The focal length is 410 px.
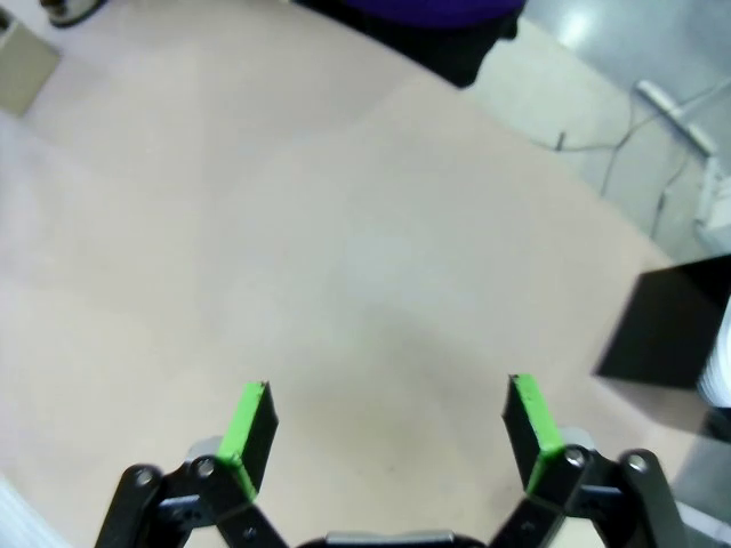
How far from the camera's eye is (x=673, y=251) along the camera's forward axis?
4.541ft

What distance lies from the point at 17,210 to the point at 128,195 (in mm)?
148

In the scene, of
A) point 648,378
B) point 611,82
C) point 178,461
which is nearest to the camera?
point 648,378

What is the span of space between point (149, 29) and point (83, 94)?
0.097 meters

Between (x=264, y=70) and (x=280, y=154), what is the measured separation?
0.295 ft

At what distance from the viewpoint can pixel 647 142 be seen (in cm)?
141.7

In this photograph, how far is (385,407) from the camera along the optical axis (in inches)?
12.85

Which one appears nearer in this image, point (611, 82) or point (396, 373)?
point (396, 373)

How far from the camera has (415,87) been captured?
1.138 ft

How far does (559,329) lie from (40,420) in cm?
50.2

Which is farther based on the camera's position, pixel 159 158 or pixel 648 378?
pixel 159 158

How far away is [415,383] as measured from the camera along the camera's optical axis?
0.329m

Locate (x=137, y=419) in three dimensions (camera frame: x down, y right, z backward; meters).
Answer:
(0.118, -0.198, -0.314)

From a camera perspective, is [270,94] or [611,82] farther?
[611,82]

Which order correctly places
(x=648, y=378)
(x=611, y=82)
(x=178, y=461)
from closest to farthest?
(x=648, y=378)
(x=178, y=461)
(x=611, y=82)

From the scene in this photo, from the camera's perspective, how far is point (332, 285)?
13.02 inches

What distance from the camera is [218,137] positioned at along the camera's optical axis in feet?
1.097

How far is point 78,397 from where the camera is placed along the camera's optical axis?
0.312 m

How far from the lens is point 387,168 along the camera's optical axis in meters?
0.340

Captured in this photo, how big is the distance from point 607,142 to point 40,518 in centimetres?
191.0

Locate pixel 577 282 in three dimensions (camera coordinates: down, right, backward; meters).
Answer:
(-0.002, 0.192, -0.342)

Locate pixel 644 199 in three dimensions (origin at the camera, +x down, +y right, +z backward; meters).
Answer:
(-0.345, 1.136, -1.392)

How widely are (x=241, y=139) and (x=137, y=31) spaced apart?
0.199 meters
